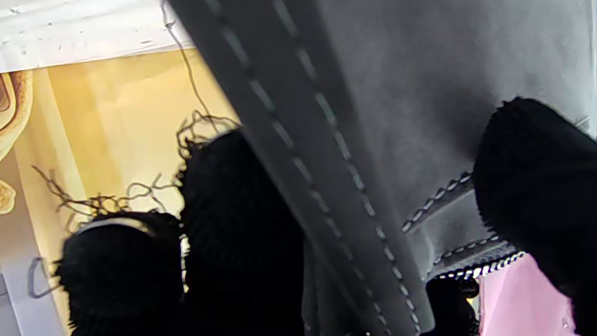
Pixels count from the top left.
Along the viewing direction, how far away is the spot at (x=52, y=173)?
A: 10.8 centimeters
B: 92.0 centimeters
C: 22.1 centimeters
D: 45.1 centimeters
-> D
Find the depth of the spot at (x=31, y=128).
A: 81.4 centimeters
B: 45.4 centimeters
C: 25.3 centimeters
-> B
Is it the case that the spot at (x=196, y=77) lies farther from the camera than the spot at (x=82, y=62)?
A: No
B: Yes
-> B
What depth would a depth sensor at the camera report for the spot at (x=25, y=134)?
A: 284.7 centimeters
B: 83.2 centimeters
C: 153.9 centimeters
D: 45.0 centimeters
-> D
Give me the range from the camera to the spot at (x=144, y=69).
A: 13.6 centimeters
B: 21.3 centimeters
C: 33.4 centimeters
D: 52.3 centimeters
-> D
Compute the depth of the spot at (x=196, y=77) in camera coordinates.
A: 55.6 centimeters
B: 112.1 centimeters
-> A
